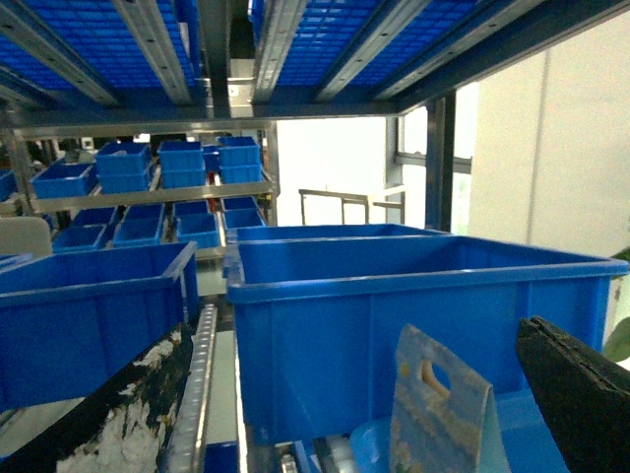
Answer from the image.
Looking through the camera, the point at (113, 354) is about 584 millimeters away.
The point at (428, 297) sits 422 millimeters from the camera.
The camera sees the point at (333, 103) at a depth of 934 millimeters.
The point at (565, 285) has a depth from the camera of 475 millimeters.
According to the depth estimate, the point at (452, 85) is 776 millimeters from the camera.
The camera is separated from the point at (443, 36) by 652 millimeters.
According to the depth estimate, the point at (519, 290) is 454 millimeters from the camera.
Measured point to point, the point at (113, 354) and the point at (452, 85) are 762 millimeters apart.
